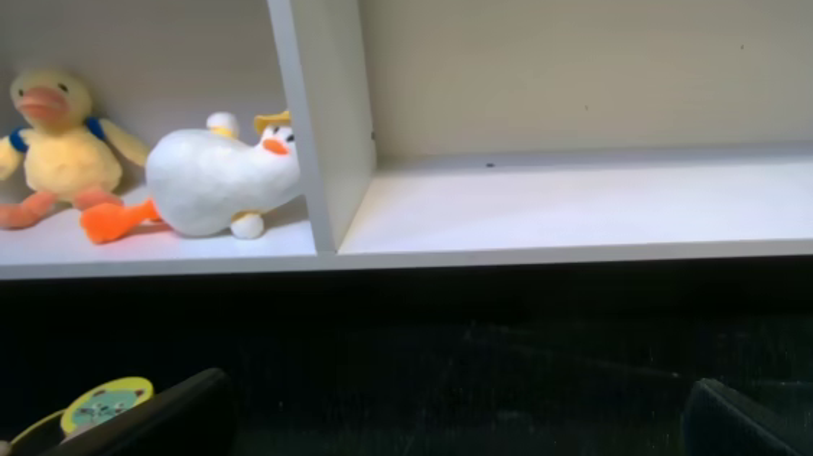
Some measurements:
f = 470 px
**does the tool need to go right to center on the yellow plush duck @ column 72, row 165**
Nope

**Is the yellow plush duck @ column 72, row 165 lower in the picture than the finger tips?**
Nope

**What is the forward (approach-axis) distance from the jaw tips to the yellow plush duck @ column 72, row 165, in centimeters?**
About 28.6 centimeters

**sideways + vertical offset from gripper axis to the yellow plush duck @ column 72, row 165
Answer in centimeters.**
Left by 32.1 centimeters / down by 5.6 centimeters

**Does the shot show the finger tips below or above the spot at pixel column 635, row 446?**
Above

